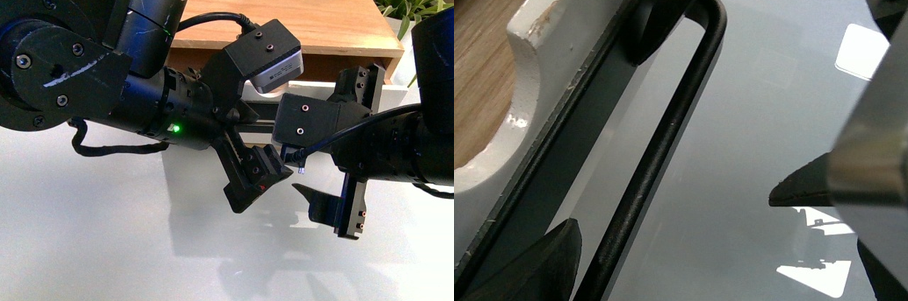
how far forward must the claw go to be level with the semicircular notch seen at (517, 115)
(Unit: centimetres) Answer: 0.8 centimeters.
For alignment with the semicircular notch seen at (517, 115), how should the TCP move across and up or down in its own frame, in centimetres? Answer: 5.3 centimeters left, then 3.3 centimeters up.
